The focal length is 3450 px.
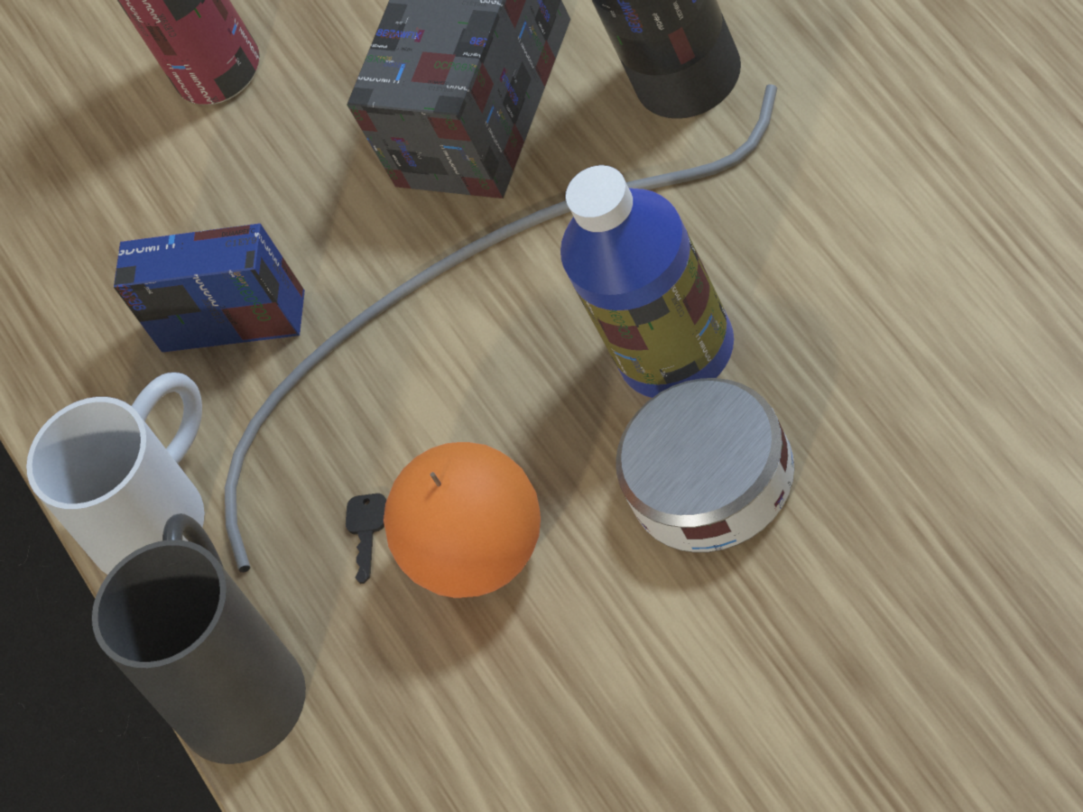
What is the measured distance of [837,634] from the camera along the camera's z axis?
1.668 metres

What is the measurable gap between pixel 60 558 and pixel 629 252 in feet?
3.713

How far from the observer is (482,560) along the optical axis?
1.692 m

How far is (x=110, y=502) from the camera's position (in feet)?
5.734

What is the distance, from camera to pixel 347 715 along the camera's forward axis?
172.8 cm

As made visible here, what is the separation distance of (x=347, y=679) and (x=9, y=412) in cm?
28.4

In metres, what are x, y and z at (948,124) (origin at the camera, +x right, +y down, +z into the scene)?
(0.213, -0.148, 1.805)

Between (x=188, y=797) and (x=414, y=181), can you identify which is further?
(x=188, y=797)

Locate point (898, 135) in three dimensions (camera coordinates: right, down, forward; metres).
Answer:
(0.187, -0.142, 1.810)

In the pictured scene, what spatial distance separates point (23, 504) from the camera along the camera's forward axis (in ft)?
9.015

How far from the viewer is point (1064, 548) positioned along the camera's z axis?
65.15 inches

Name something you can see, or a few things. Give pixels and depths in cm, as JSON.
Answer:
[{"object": "box", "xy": [456, 89], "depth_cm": 181.3}, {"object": "bottle", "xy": [643, 283], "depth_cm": 168.3}]

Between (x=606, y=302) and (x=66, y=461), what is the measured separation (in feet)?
1.019

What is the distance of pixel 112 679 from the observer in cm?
263.5

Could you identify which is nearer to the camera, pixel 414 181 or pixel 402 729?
pixel 402 729

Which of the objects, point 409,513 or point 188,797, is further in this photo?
point 188,797

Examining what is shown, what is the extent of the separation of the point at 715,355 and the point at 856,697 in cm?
20.7

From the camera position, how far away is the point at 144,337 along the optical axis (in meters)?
1.894
